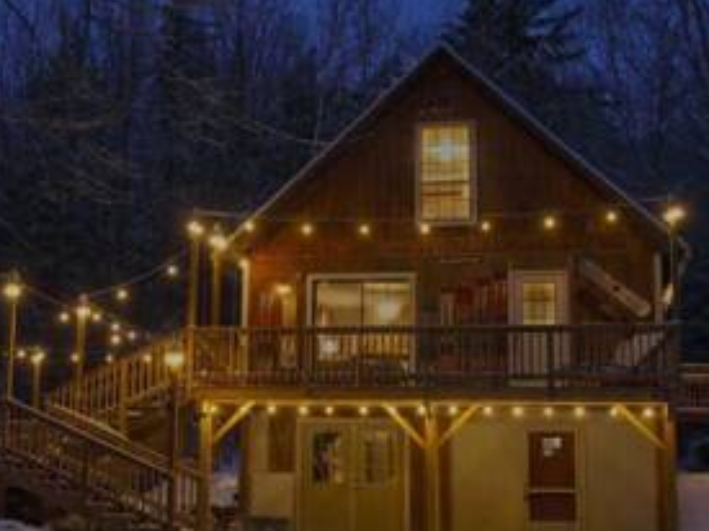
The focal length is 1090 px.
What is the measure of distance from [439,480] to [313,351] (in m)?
3.71

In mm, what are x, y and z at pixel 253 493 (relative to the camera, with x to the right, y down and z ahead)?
(-1883, 4251, 20166)

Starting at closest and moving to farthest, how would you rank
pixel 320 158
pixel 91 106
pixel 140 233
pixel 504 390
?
1. pixel 91 106
2. pixel 504 390
3. pixel 320 158
4. pixel 140 233

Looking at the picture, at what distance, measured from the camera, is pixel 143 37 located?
29.3 feet

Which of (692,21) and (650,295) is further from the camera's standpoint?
(692,21)

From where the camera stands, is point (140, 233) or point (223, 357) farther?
point (140, 233)

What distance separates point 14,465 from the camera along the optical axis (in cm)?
1680

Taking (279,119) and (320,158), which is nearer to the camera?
(320,158)

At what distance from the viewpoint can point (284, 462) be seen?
800 inches

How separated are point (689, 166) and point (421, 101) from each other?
20.4 meters

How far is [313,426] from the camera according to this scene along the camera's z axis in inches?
802

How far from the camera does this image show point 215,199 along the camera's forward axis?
34.6m

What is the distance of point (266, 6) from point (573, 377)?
72.8ft

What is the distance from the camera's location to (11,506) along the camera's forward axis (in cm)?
1839

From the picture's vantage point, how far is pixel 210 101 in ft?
29.5

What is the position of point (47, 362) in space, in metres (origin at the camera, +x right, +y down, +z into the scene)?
(-10.10, 3.18, 35.16)

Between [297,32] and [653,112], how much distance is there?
43.6ft

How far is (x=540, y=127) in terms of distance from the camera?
2012 centimetres

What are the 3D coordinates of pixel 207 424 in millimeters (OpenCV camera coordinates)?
(-2505, 2694, 18338)

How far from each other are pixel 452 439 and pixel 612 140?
2210cm

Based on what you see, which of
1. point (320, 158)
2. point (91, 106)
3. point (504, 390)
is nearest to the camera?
point (91, 106)

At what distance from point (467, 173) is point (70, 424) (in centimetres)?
858

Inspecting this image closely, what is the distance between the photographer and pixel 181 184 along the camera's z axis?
35205 mm
